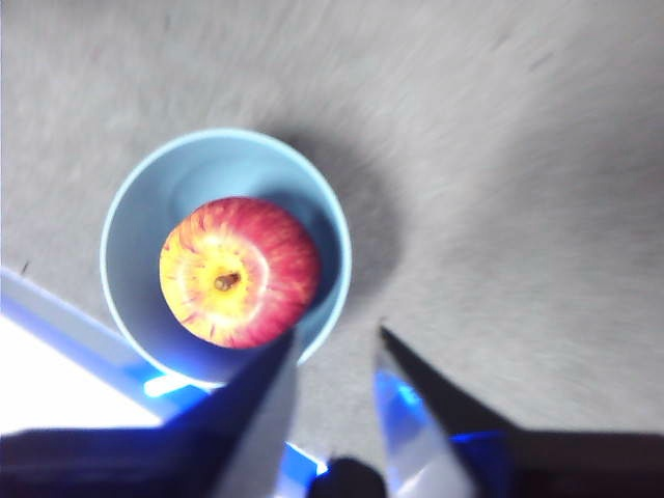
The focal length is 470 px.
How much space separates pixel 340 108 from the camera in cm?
26.8

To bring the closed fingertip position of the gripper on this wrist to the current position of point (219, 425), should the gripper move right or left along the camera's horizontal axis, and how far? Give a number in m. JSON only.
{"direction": "left", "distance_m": 0.019}

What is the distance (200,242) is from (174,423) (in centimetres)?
15.4

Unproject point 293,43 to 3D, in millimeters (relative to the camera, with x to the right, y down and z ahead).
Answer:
(-28, -119, 273)

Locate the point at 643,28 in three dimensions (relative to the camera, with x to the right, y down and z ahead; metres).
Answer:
(0.162, -0.117, 0.249)

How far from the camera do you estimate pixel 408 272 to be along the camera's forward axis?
26.1cm

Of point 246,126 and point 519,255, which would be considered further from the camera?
point 246,126

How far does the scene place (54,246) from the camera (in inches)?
11.44

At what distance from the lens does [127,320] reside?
0.230m

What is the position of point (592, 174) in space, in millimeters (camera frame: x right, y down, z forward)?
(134, -39, 249)

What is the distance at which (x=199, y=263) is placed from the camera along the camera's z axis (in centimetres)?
21.5

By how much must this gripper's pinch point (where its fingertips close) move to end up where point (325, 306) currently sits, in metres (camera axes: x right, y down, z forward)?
(-0.007, 0.003, 0.098)

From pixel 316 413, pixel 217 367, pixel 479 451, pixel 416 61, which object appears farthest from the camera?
pixel 416 61

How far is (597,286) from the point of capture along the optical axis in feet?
0.813

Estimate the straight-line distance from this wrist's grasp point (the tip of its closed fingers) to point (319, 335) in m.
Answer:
0.079

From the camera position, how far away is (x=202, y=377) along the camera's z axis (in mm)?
227

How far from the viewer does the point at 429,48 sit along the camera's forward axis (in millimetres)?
263

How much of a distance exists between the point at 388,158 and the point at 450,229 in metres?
0.053

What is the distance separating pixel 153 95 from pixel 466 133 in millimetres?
186

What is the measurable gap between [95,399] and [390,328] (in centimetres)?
18.6

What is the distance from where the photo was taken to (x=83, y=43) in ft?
0.953

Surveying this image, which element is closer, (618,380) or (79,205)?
(618,380)

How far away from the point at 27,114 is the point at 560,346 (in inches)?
13.56

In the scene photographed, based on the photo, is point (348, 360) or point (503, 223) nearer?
point (348, 360)

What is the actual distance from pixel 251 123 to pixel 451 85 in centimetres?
11.6

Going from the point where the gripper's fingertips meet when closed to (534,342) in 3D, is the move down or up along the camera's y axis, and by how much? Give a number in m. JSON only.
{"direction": "down", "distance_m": 0.025}

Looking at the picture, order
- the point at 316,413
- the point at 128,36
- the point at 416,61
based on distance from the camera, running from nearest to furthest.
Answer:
the point at 316,413
the point at 416,61
the point at 128,36
